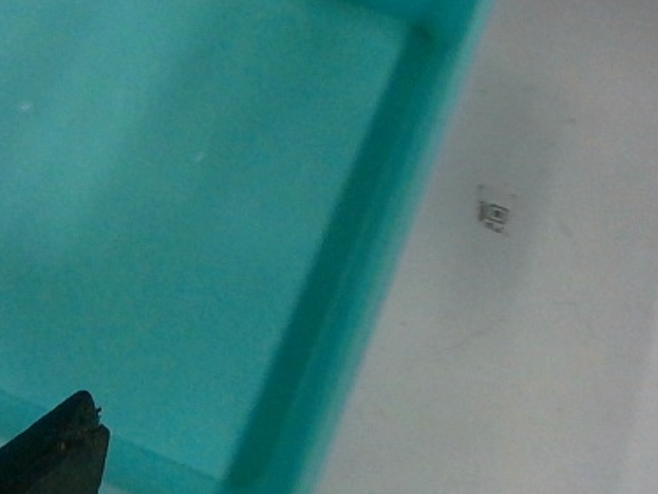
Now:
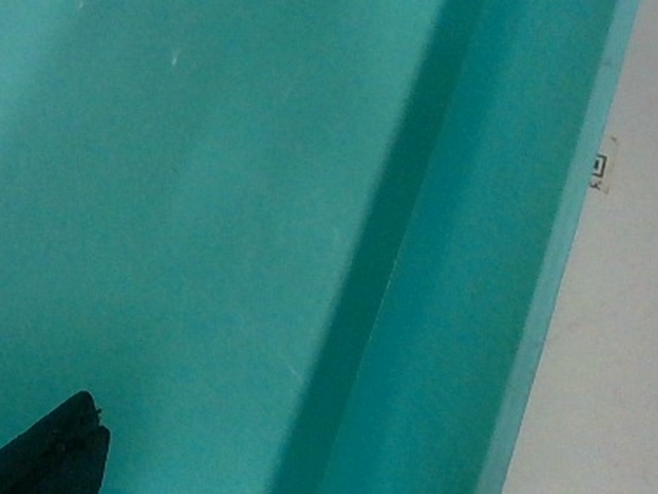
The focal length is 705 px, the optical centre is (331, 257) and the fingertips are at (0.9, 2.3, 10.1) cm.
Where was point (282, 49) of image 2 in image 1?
[272, 133]
